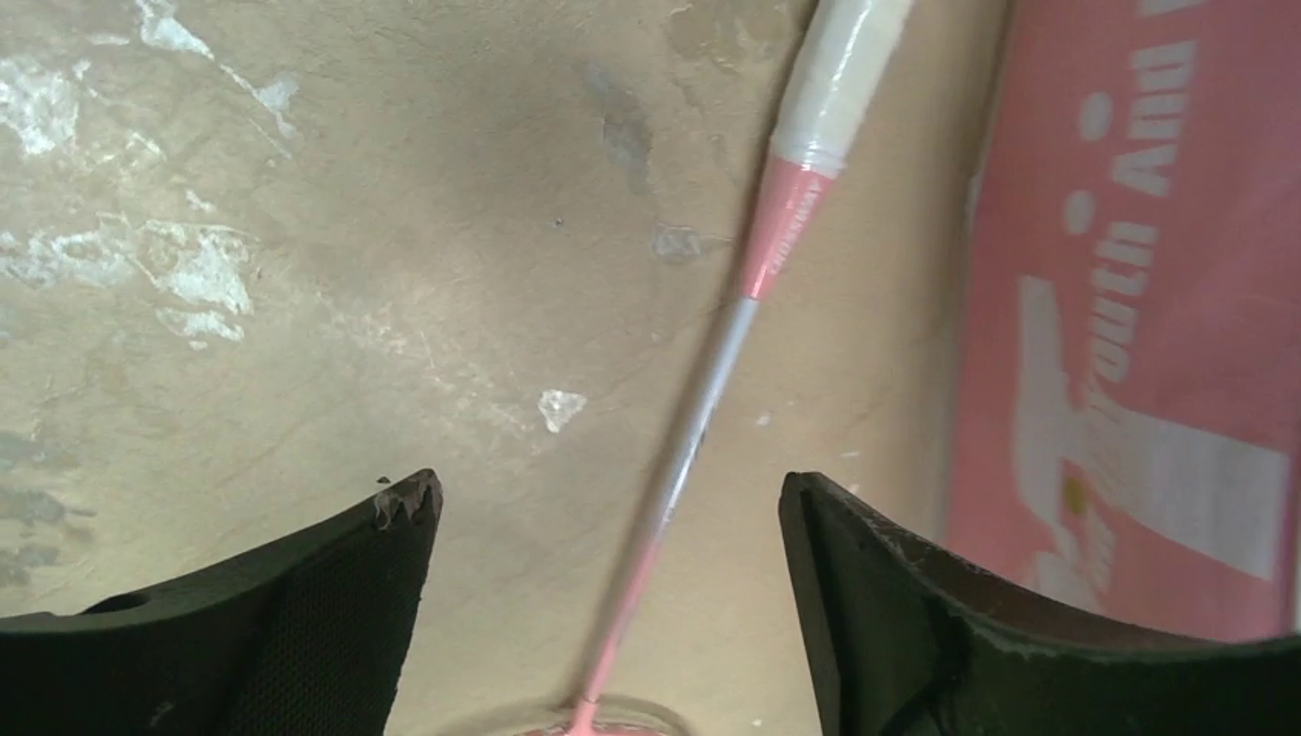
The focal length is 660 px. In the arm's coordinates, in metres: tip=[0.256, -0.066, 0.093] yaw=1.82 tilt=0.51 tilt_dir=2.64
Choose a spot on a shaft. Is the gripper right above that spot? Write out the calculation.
Shaft: at (720, 368)
Spot straight below the gripper: (545, 341)
Offset right in the image ≈ 0.064 m
Offset up in the image ≈ -0.020 m
Image right, in the arm's axes = (cos(yaw), sin(yaw)) = (cos(1.82), sin(1.82)) = (-0.247, 0.969)
Image up, in the arm's axes = (-sin(yaw), cos(yaw)) = (-0.969, -0.247)
Move = offset right · image right + offset up · image up = 0.064 · (-0.247, 0.969) + (-0.020) · (-0.969, -0.247) = (0.004, 0.067) m
Goal = tip + move = (0.256, -0.066) + (0.004, 0.067) = (0.260, 0.001) m
Distance to move = √(0.004² + 0.067²) = 0.067 m
Lined up (within 0.02 m)? 0.067 ≥ 0.02, so no
